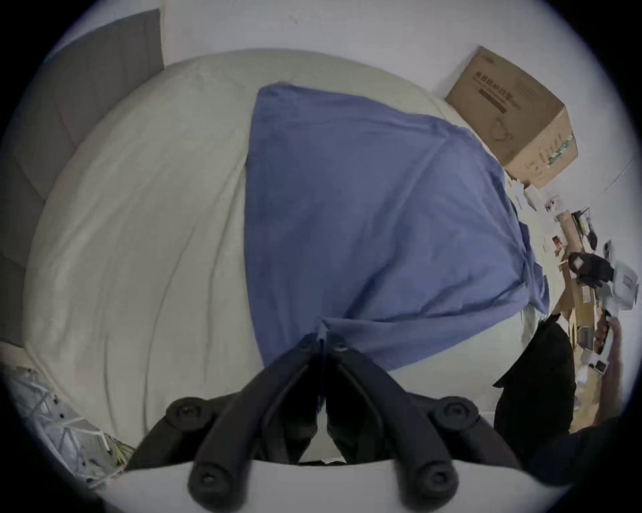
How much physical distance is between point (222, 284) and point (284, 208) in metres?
0.086

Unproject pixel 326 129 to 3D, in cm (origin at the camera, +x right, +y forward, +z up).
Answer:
(0.8, 23.2, 18.3)

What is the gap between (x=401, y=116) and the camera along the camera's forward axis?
1.076 feet

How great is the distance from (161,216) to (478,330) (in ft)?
1.324

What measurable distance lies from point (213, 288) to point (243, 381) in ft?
0.243

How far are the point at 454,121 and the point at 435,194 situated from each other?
62.7 centimetres

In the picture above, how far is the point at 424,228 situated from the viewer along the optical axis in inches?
8.02

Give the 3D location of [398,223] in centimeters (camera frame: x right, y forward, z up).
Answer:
(8.4, 19.6, 3.8)

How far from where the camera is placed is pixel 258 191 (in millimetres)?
169

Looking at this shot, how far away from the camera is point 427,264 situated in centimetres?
18.9

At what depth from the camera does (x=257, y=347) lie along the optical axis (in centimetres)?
12.4

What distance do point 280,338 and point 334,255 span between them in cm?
8.2

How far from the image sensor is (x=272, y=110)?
0.229 meters

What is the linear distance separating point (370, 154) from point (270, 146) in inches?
5.25

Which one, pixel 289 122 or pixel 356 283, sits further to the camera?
pixel 289 122

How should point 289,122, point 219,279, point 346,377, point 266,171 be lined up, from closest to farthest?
1. point 346,377
2. point 219,279
3. point 266,171
4. point 289,122

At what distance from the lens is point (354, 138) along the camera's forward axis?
23.8 cm

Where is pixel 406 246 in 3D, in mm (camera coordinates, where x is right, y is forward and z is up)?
(89, 188, 11)

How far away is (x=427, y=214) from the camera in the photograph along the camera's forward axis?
8.45 inches

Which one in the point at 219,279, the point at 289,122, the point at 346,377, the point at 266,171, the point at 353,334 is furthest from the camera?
the point at 289,122

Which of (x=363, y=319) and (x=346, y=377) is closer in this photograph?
(x=346, y=377)

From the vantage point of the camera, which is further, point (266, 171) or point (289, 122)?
point (289, 122)

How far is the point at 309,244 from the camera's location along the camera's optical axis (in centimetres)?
16.2
